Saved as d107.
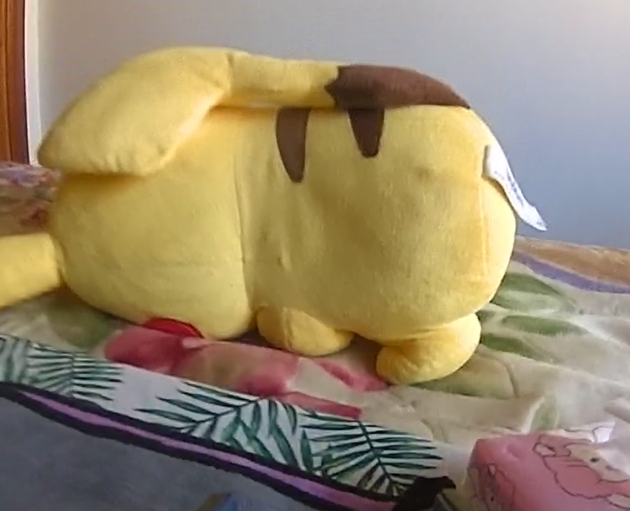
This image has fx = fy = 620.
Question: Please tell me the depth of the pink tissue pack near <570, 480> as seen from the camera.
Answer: Around 22.0 cm.

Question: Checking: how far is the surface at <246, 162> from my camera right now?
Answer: Around 46.7 cm.

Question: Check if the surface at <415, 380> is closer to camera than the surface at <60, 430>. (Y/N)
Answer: N.

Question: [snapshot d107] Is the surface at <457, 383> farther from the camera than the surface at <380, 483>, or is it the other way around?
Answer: The surface at <457, 383>.

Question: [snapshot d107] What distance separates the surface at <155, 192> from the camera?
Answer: Around 45.5 cm.

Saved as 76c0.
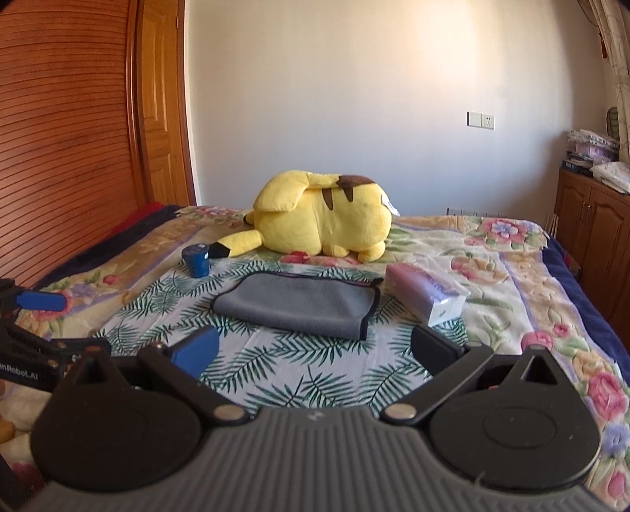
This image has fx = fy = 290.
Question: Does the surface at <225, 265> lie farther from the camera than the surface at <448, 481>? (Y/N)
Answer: Y.

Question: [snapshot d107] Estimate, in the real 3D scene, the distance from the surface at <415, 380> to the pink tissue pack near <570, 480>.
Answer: Around 22.5 cm.

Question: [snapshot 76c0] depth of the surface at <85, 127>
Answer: Around 65.7 cm.

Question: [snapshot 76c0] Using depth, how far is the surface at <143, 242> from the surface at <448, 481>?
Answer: Around 97.9 cm.

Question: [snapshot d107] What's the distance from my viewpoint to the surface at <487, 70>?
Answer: Around 134.0 cm.

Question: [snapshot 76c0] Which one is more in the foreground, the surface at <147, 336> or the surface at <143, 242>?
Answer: The surface at <147, 336>.

